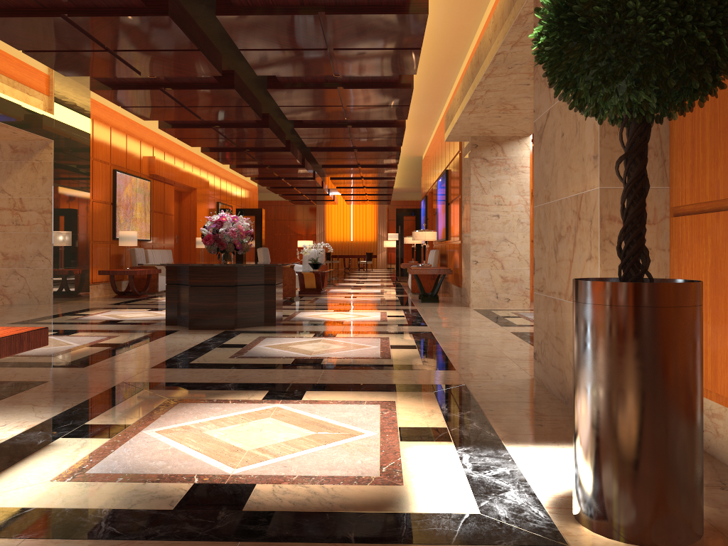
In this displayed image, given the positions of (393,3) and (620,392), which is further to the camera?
(393,3)

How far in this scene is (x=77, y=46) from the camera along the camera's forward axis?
7.38 m

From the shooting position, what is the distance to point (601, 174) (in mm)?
3095

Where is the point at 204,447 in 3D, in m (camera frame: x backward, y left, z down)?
(-2.82, 0.71, 0.89)

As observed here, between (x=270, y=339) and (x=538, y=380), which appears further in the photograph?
(x=270, y=339)

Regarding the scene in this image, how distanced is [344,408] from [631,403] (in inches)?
75.8

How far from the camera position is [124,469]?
253 cm

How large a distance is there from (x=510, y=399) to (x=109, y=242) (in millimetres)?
11033

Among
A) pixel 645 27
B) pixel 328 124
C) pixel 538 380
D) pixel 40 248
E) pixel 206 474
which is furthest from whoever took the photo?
pixel 328 124

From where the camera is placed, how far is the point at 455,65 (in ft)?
36.4

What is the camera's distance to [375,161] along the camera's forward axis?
16.7 metres

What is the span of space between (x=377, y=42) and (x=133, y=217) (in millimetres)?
8694

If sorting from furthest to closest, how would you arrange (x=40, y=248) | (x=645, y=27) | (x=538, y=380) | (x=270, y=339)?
(x=40, y=248)
(x=270, y=339)
(x=538, y=380)
(x=645, y=27)

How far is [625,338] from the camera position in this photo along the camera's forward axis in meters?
1.90

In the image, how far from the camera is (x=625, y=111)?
2.01 m

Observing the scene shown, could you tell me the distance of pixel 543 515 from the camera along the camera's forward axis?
2.10 meters

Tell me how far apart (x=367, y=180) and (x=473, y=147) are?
11037mm

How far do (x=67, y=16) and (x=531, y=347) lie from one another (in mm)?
5674

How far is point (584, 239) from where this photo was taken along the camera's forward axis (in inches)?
130

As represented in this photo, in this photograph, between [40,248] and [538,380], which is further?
[40,248]

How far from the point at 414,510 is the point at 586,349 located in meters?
0.79

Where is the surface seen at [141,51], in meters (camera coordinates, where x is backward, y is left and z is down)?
(-7.56, 2.67, -2.36)

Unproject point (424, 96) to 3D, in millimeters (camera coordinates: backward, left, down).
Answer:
(-13312, -1269, -3201)
